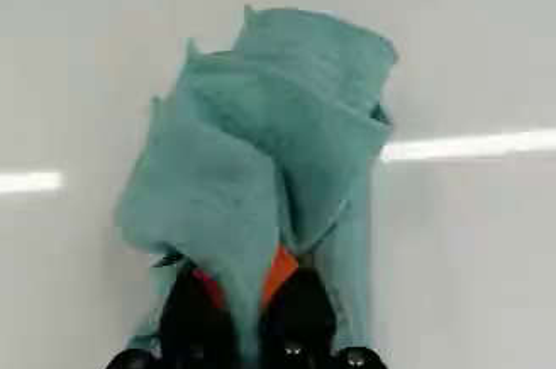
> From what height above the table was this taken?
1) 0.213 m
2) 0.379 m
1
